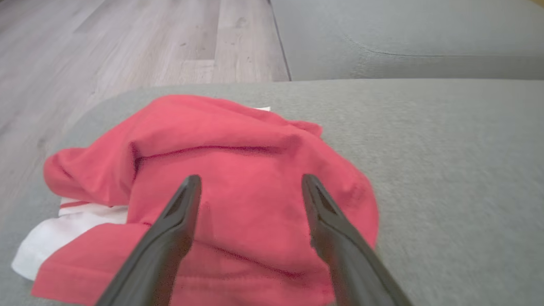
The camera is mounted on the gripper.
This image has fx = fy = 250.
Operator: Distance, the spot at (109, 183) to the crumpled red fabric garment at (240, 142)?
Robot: Approx. 0.080m.
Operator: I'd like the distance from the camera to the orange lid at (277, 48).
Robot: No orange lid in view, so I can't say.
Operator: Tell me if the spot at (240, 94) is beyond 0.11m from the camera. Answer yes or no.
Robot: Yes.
